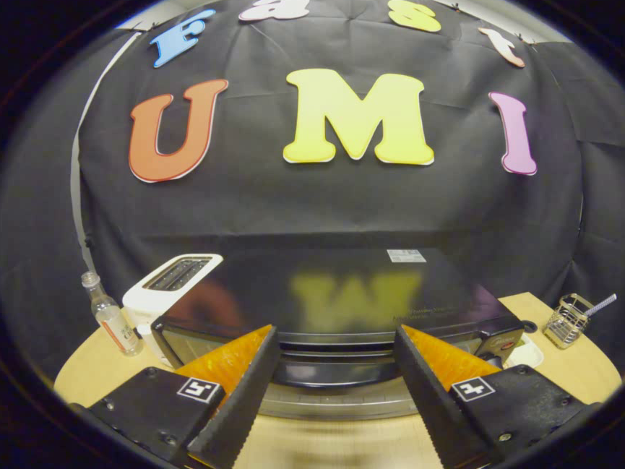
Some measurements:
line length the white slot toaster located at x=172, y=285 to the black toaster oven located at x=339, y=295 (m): 0.252
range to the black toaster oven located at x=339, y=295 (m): 0.208
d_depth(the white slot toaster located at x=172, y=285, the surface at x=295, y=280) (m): 0.052
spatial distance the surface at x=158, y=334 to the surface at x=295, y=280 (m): 0.158
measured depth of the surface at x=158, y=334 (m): 0.155
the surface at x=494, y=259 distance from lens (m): 0.504
